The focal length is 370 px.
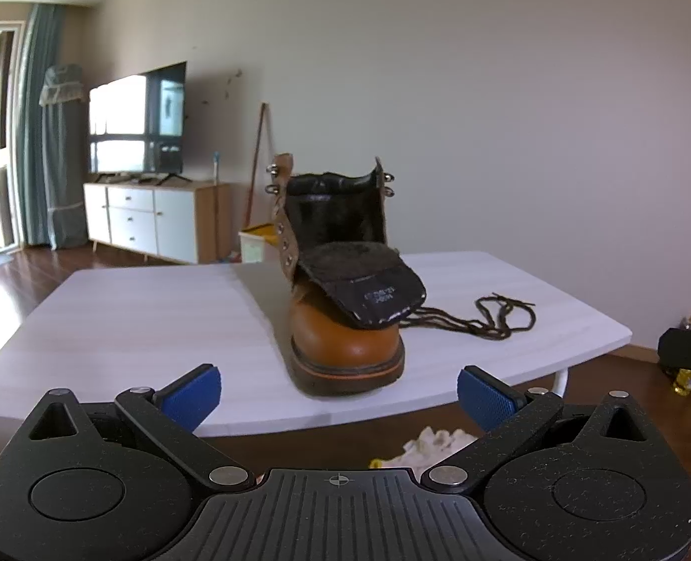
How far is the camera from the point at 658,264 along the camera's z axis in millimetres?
1368

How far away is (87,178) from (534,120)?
3273 millimetres

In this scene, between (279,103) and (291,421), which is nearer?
(291,421)

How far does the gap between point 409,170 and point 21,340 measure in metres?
1.724

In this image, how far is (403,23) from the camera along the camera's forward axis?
1.517 m

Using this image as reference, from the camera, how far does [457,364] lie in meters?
0.353

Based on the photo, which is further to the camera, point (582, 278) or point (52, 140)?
point (52, 140)

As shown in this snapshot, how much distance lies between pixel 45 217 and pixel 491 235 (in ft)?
11.704

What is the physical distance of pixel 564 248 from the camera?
5.154 ft

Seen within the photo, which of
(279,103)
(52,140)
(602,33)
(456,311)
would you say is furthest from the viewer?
(52,140)

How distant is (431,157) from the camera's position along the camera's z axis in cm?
169.9

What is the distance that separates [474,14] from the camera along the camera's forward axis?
1.367m

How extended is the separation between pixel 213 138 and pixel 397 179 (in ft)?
3.980

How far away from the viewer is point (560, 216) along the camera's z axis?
5.040 feet

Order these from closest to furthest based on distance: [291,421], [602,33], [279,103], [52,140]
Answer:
1. [291,421]
2. [602,33]
3. [279,103]
4. [52,140]

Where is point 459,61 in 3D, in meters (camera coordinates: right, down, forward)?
(0.548, -1.041, 1.487)

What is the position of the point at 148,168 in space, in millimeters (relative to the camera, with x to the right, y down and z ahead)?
(-1349, -771, 2223)

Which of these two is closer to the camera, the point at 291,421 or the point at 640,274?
the point at 291,421

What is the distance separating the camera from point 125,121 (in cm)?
220.6

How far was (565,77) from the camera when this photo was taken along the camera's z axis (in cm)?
131.0

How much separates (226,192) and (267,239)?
57.4cm

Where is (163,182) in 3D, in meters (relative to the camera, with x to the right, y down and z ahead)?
(-1.162, -0.632, 2.126)

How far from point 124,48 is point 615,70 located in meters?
3.383
